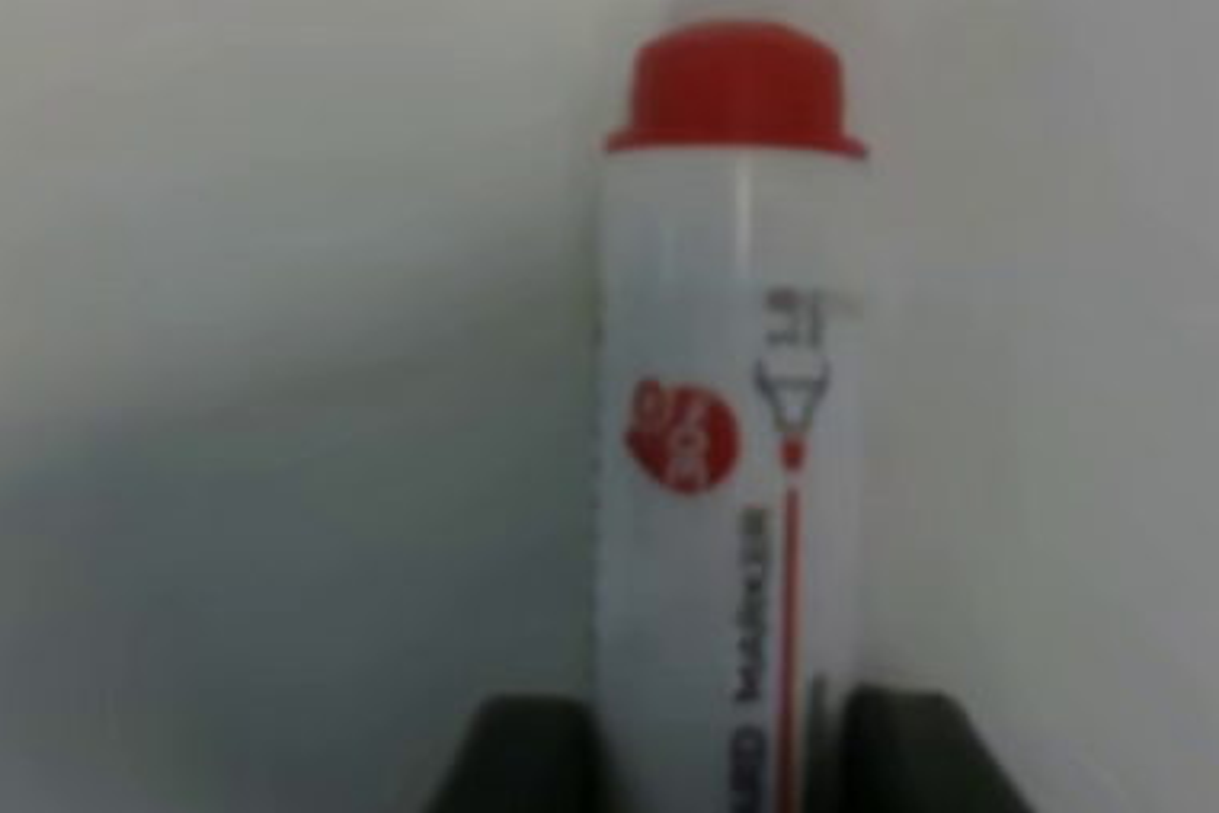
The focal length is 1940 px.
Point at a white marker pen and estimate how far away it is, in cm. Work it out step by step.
Pixel: (718, 516)
Edge pixels: (597, 569), (856, 574)
Apparent span = sqrt((856 - 597)^2 + (574 - 569)^2) = 259 px
True span: about 1.5 cm
Depth = focal length * true span / apparent span = 1940 * 1.5 / 259 = 11.2 cm
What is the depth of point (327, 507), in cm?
12.1
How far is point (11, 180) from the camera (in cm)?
11.9
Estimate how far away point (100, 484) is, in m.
0.120
